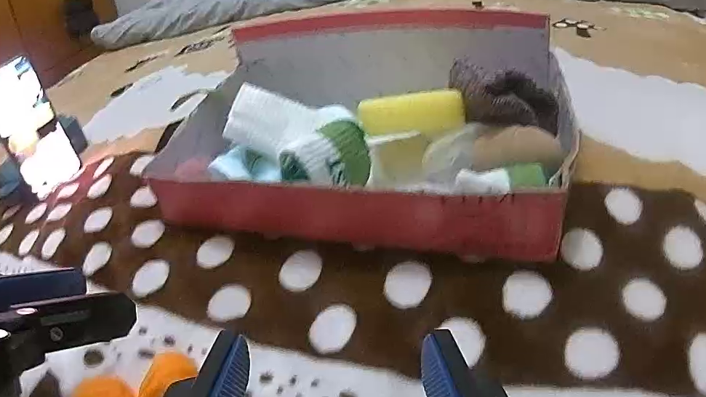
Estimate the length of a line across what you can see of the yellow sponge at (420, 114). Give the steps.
True size ≈ 6.9 cm
Endpoints: (360, 122), (463, 109)
Apparent size = √((463 − 360)² + (122 − 109)²) = 104 px
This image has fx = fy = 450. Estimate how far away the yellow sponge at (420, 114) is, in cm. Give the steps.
Depth = focal length × true size / apparent size = 450 × 6.9 / 104 = 29.9 cm
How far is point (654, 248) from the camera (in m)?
0.212
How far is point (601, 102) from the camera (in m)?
0.358
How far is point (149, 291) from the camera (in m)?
0.269
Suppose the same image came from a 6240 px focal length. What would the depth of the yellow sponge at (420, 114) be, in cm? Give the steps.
Depth = focal length × true size / apparent size = 6240 × 6.9 / 104 = 414.0 cm
